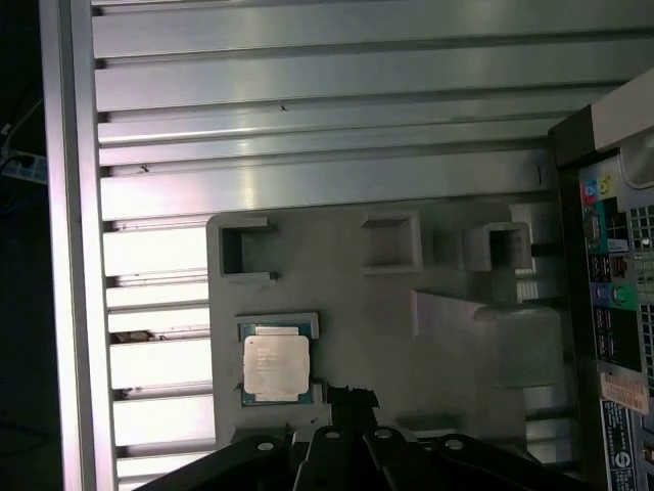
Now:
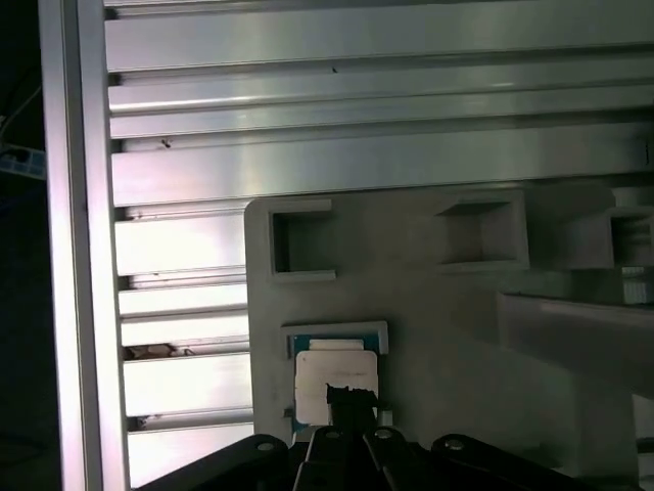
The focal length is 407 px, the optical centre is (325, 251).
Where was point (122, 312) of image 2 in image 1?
[109, 305]
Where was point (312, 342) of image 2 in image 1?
[257, 329]
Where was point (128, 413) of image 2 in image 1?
[114, 387]
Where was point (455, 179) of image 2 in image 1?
[379, 197]
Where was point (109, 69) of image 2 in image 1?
[99, 109]
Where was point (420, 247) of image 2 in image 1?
[349, 253]
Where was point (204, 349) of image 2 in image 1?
[176, 335]
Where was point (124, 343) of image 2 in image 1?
[110, 330]
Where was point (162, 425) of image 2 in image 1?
[142, 396]
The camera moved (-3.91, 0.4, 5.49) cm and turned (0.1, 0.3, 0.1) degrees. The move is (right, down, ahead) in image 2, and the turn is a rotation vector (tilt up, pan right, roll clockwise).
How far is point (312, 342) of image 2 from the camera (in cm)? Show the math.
Match in image 1: (257, 329)
Lens distortion: small
With the camera's turn undone = (257, 329) rotated by (-0.1, -0.3, -0.1) degrees = (255, 330)
Parallax in x = 255 - 312 = -57 px
Pixels from centre = 255 - 325 = -70 px
Depth = (focal length · move right - pixels from centre · move ahead) / parallax = (407 · (-3.91) - (-70) · 5.49) / (-57) = (-1591.37 - (-384.3)) / (-57) = -1207.07 / (-57) = 21.2 cm
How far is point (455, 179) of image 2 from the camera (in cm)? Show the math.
Match in image 1: (379, 197)
Lens distortion: small
With the camera's turn undone = (379, 197) rotated by (-0.1, -0.3, -0.1) degrees = (377, 198)
Parallax in x = 377 - 455 = -78 px
Pixels from centre = 377 - 325 = 52 px
Depth = (focal length · move right - pixels from centre · move ahead) / parallax = (407 · (-3.91) - 52 · 5.49) / (-78) = (-1591.37 - 285.48) / (-78) = -1876.85 / (-78) = 24.1 cm
